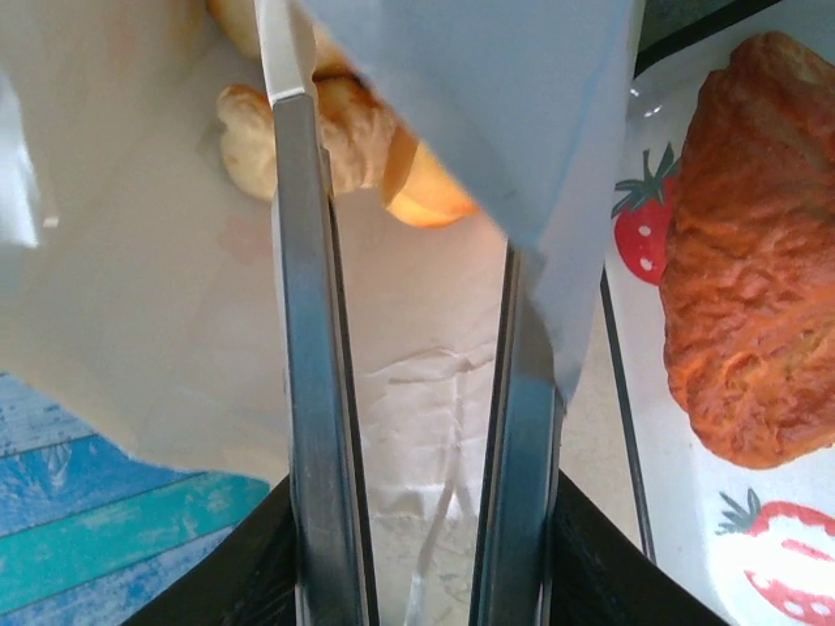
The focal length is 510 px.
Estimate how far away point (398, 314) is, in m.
0.24
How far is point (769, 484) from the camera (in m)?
0.20
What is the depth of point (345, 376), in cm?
7.7
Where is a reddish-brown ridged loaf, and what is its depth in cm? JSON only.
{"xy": [749, 274], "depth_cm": 15.3}
